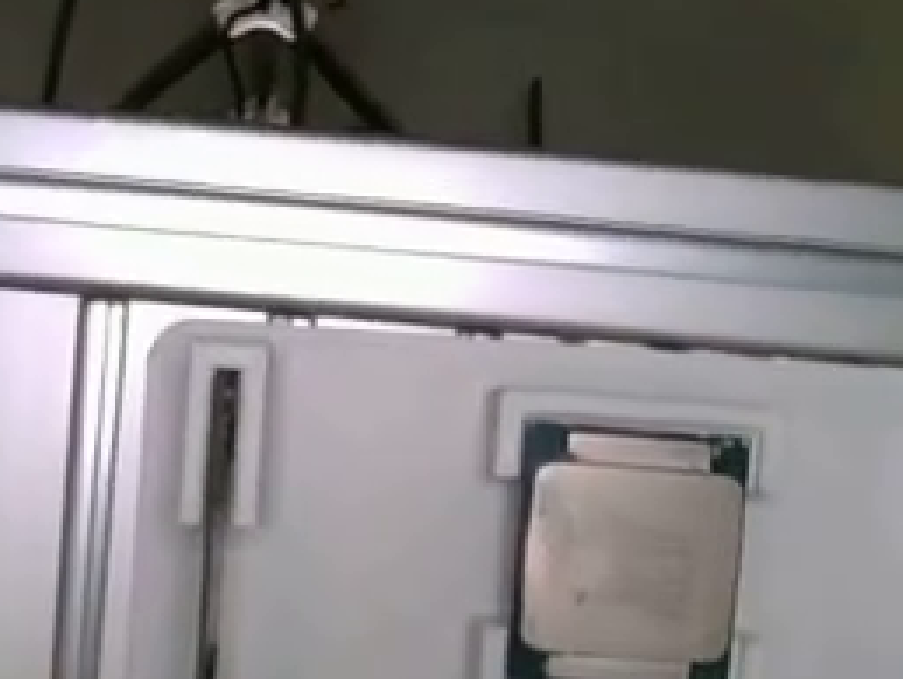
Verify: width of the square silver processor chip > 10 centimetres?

No

